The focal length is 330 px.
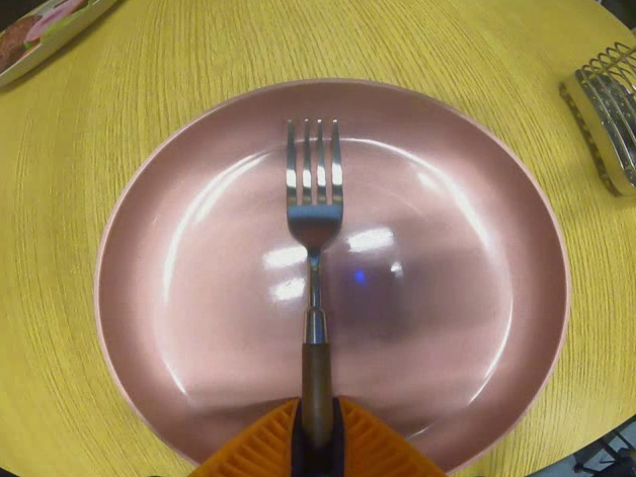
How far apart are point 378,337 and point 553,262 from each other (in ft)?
0.29

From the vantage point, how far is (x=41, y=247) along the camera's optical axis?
5.92 inches

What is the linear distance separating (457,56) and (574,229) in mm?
138

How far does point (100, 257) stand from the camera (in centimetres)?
11.5

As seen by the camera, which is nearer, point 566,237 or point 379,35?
point 566,237

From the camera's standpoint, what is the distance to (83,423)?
0.13m

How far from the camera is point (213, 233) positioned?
14.2cm

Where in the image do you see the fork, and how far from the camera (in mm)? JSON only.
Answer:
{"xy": [315, 232], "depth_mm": 135}

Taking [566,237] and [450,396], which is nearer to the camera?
[450,396]

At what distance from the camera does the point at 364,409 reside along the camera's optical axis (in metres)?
0.13

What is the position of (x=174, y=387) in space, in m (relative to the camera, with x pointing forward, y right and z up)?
(0.128, -0.067, -0.076)

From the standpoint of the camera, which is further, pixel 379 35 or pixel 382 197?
pixel 379 35

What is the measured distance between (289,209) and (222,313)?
5.9cm

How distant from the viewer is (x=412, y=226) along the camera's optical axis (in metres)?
0.14

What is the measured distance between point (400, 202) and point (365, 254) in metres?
0.03

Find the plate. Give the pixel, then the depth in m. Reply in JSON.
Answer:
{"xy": [193, 302], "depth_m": 0.138}

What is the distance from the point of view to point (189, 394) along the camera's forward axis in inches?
5.07

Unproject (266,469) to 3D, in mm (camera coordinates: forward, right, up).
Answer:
(75, -16, -78)

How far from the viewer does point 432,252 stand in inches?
5.44
